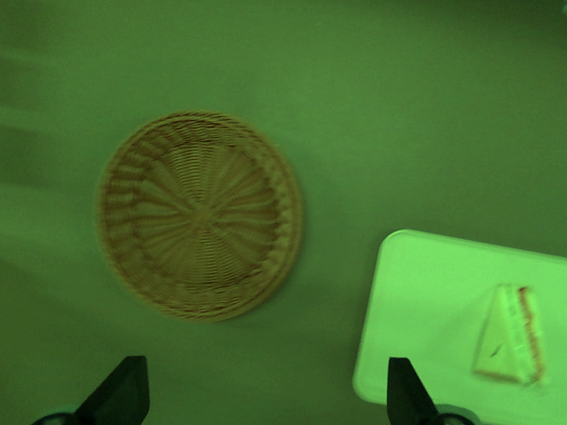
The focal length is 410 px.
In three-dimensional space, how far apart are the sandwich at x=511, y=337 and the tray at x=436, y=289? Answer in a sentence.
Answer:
The direct distance between the sandwich at x=511, y=337 and the tray at x=436, y=289 works out to 133 millimetres.
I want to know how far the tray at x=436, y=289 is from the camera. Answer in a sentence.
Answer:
In camera coordinates, the tray at x=436, y=289 has a depth of 591 millimetres.
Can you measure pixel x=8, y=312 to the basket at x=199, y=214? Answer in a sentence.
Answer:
Measured point to point, pixel x=8, y=312 and the basket at x=199, y=214 are 356 millimetres apart.
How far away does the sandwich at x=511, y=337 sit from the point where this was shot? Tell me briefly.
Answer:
The sandwich at x=511, y=337 sits 581 millimetres from the camera.
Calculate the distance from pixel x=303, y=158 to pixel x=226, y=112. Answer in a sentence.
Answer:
The actual distance between pixel x=303, y=158 and pixel x=226, y=112 is close to 133 millimetres.
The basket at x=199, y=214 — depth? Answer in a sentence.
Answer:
The distance from the camera to the basket at x=199, y=214 is 611 millimetres.
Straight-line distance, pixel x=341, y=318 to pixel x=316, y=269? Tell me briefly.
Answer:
Pixel x=341, y=318 and pixel x=316, y=269 sit about 83 millimetres from each other.
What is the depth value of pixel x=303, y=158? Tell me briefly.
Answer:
The image puts pixel x=303, y=158 at a depth of 606 millimetres.
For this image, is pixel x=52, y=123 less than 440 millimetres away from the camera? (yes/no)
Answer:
no
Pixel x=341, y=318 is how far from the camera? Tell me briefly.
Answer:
Pixel x=341, y=318 appears at a camera distance of 609 millimetres.
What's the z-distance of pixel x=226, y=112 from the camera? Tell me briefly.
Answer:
In camera coordinates, pixel x=226, y=112 has a depth of 614 millimetres.
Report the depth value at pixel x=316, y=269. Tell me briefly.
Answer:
The image puts pixel x=316, y=269 at a depth of 610 millimetres.
